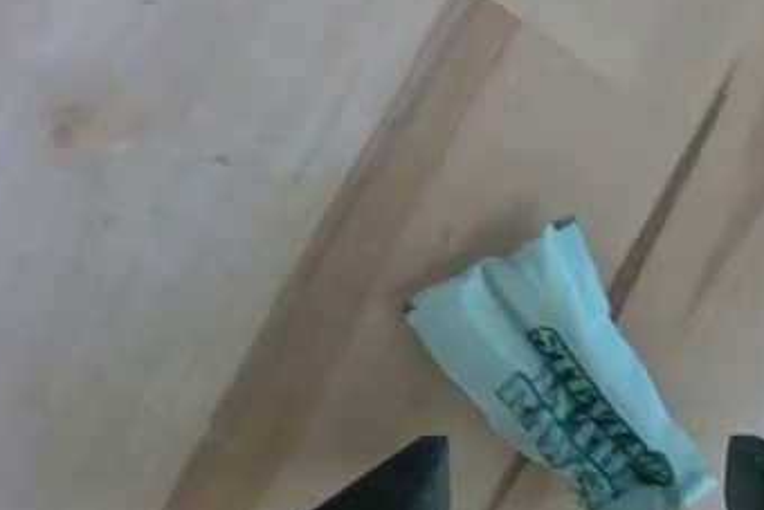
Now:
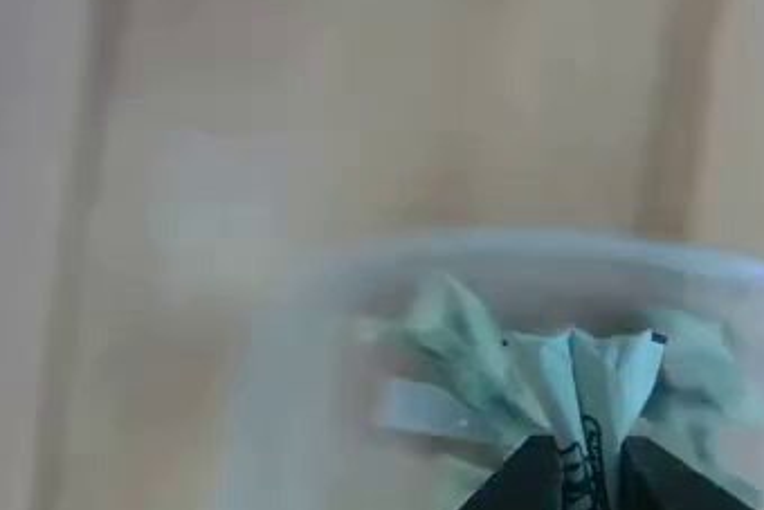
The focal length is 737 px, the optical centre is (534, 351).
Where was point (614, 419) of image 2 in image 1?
moved
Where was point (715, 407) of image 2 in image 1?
out of view
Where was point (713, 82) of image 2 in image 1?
out of view
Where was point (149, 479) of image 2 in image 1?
out of view
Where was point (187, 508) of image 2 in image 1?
out of view
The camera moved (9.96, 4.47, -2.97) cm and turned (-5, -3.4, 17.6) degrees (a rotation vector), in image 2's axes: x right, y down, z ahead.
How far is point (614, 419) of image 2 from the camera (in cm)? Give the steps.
In image 1: it moved, so can't triangulate
Estimated depth ≈ 10.5 cm
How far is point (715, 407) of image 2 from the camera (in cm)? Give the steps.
In image 1: out of view, so can't triangulate
Estimated depth ≈ 17.1 cm
